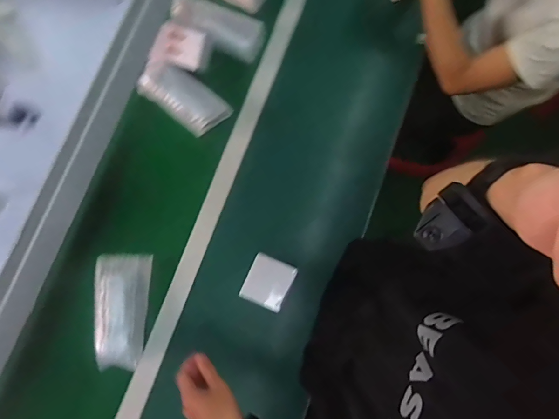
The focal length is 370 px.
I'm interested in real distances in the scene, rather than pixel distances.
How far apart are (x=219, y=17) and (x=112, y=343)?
67.2 cm

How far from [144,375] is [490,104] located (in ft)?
3.465

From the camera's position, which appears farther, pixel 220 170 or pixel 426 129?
pixel 426 129

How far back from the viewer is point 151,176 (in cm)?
77.4

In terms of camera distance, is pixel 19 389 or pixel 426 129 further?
pixel 426 129

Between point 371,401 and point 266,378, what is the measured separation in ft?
1.430

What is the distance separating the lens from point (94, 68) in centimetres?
34.5

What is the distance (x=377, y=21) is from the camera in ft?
2.703

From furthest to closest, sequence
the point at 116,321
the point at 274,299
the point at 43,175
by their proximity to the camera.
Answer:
the point at 116,321 → the point at 274,299 → the point at 43,175

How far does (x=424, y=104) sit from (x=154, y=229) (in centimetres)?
79.7

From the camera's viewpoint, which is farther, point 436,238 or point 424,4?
point 424,4

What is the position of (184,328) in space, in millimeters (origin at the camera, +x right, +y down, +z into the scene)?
(-187, 236, 742)

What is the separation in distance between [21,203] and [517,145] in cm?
109.6

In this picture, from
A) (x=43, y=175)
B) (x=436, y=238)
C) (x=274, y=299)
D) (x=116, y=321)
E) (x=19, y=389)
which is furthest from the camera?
(x=19, y=389)

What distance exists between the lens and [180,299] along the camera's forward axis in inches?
29.94

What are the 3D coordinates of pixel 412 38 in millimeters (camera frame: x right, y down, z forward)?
(292, -377, 812)

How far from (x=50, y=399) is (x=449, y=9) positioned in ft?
3.819

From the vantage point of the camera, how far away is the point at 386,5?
2.642ft

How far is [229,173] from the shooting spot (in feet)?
2.600

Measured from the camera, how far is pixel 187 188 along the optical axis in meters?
0.799

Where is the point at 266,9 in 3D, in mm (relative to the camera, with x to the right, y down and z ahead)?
(-29, -466, 870)

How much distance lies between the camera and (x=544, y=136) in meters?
0.924

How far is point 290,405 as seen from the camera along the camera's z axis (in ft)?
2.464
